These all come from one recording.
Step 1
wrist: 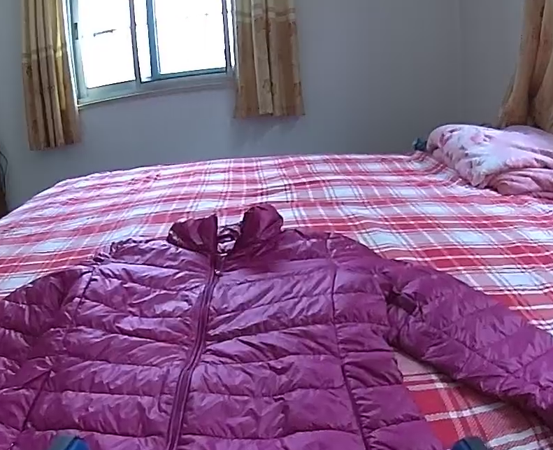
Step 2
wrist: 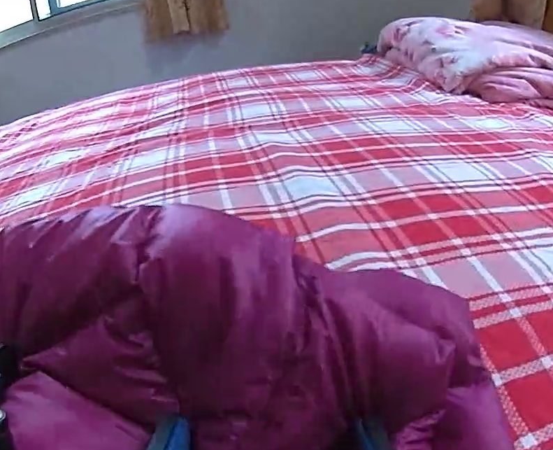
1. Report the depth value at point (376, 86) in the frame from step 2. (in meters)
0.85 metres
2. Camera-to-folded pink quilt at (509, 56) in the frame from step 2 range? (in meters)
0.72 metres
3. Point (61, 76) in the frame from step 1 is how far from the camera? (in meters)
2.19 metres
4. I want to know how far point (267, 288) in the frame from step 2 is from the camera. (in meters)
0.11 metres
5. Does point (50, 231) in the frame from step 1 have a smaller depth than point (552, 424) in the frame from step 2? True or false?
false
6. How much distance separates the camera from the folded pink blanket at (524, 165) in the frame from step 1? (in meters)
1.02 metres
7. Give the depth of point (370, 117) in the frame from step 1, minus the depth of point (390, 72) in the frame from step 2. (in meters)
1.36 metres
